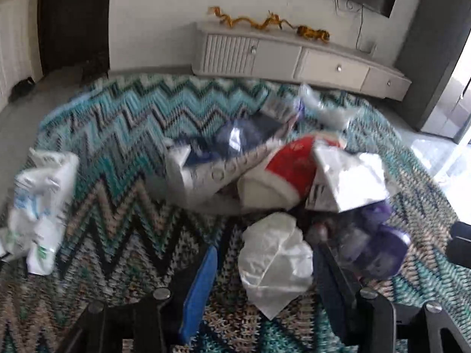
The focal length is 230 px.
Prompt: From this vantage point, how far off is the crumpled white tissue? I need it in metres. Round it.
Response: 0.15 m

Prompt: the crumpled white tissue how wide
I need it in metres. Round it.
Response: 0.05 m

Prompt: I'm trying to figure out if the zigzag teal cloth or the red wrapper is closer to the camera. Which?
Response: the red wrapper

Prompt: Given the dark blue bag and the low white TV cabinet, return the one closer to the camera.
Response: the dark blue bag

